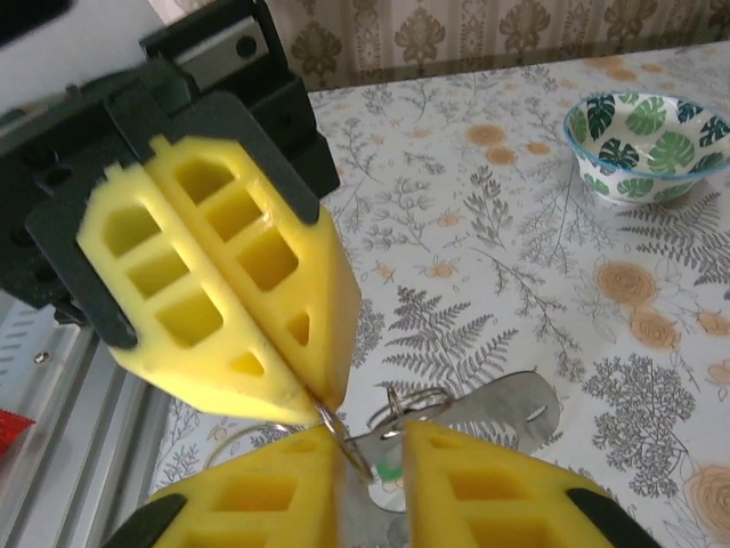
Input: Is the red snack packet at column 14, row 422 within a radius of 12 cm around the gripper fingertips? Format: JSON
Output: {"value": false}
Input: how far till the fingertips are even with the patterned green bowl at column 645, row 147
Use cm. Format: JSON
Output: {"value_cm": 33.1}
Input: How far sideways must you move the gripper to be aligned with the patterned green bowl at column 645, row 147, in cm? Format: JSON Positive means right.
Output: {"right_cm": 24.7}
